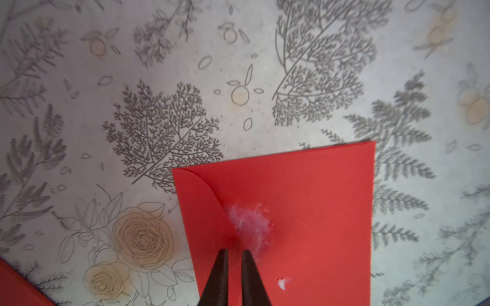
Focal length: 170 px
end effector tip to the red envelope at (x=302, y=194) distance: 47 millimeters
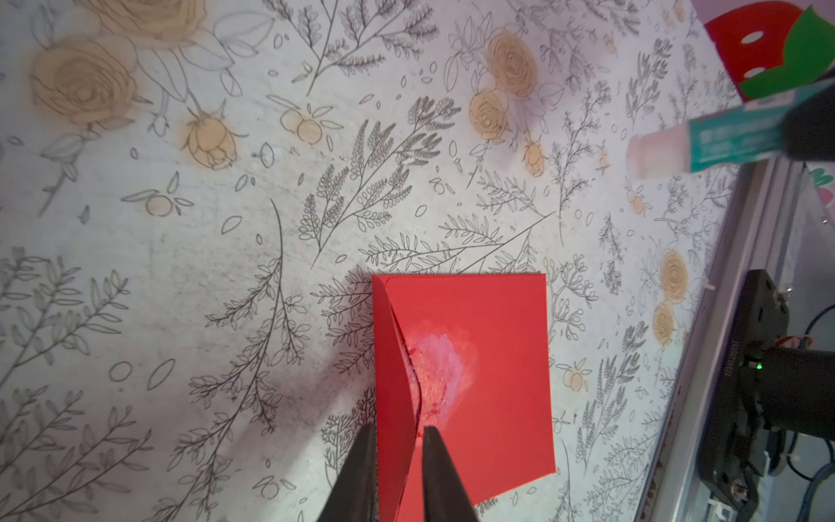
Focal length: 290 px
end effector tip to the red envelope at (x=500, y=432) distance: 63 millimeters
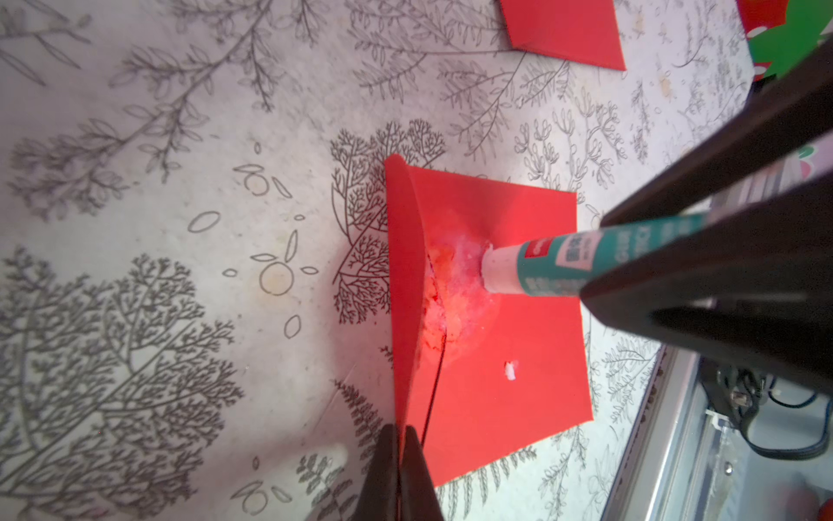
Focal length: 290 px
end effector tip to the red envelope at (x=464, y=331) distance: 39 millimeters
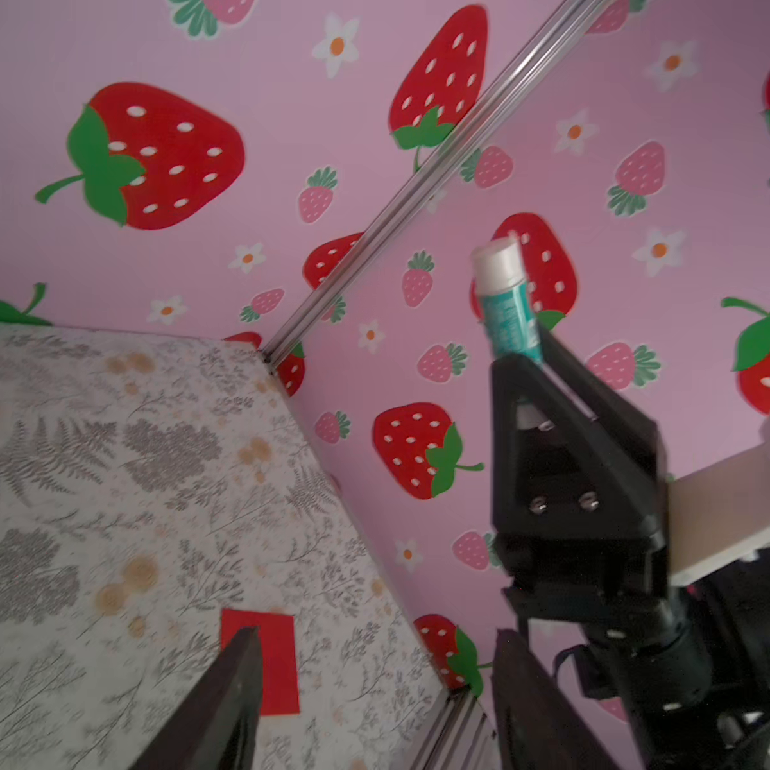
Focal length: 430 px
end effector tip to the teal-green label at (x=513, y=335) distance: 114 millimeters
